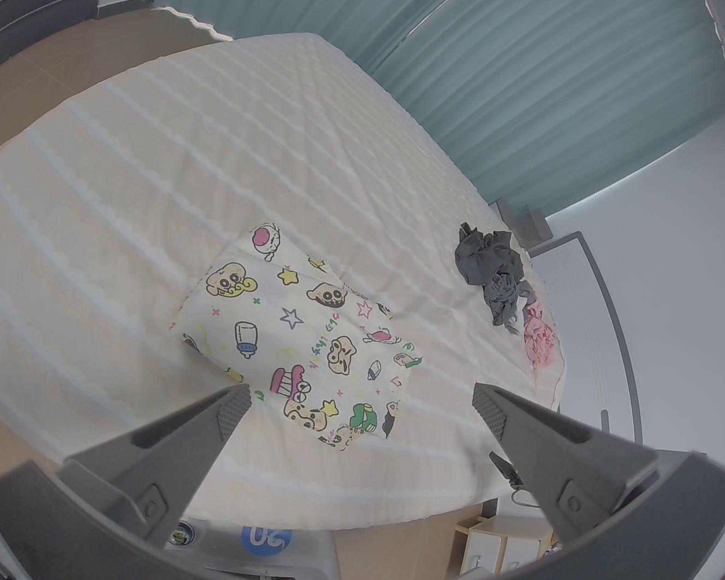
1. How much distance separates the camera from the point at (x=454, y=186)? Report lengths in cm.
It's roughly 98.8 cm from the lens.
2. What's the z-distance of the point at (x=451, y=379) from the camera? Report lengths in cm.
The point at (x=451, y=379) sits about 49.0 cm away.
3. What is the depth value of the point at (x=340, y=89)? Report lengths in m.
0.639 m from the camera.
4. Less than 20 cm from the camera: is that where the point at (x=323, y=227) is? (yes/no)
no
